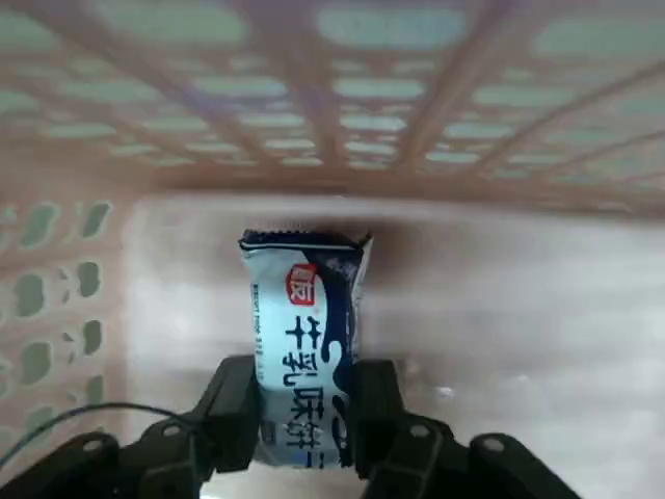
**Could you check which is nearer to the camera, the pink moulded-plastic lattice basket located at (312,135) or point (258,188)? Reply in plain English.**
From the camera's viewpoint, the closer of the pink moulded-plastic lattice basket located at (312,135) and point (258,188) is the pink moulded-plastic lattice basket located at (312,135).

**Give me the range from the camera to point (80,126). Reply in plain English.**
From the lens, point (80,126) is about 9 cm away.

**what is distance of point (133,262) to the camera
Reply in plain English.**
From where the picture was taken, point (133,262) is about 16 cm away.

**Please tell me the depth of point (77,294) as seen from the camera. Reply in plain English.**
The depth at point (77,294) is 14 cm.

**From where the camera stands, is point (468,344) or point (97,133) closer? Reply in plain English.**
Of point (468,344) and point (97,133), the one in front from the camera's view is point (97,133).

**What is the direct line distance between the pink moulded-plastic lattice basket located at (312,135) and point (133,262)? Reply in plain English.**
From the pink moulded-plastic lattice basket located at (312,135) to point (133,262) it is 11 cm.

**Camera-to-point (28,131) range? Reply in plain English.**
Point (28,131) sits 9 cm from the camera.

